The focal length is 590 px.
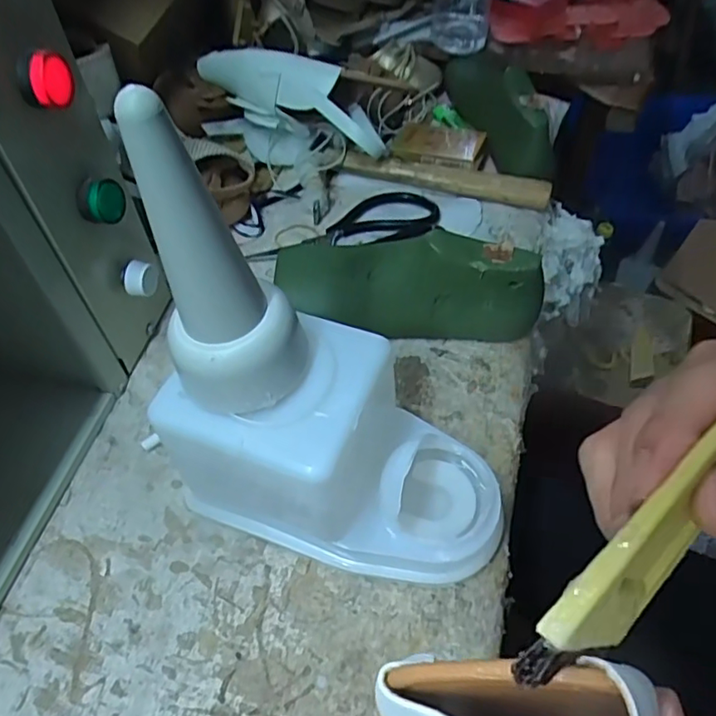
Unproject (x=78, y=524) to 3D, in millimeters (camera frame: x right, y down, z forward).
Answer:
(-189, 113, 400)

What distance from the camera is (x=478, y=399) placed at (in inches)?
17.56

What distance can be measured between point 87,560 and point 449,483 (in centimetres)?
24.1

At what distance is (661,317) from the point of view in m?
0.910

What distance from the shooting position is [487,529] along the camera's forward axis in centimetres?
34.2

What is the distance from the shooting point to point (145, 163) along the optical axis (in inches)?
9.12

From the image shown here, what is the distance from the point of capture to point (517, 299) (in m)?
0.445

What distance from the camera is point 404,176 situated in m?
0.587

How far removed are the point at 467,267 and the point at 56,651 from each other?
1.193 ft

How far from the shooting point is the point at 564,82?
0.692 m

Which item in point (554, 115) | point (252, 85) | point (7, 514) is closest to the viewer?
point (7, 514)

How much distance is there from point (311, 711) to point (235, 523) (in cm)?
11.9

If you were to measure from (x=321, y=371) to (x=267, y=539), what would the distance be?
0.425 ft

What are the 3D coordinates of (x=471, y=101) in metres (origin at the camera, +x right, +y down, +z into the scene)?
(0.125, -0.282, 0.651)

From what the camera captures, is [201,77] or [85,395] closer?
[85,395]

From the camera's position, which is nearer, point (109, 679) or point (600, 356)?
point (109, 679)

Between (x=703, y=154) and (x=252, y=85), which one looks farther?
(x=703, y=154)

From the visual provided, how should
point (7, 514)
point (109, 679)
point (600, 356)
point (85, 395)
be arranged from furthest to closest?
point (600, 356) → point (85, 395) → point (7, 514) → point (109, 679)

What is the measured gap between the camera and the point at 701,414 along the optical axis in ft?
0.534

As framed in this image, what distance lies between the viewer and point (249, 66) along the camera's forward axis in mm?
555

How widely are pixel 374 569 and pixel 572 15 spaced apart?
63.5 cm

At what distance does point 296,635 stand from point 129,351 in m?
0.245

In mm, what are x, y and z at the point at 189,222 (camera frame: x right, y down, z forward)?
(-72, -58, 252)
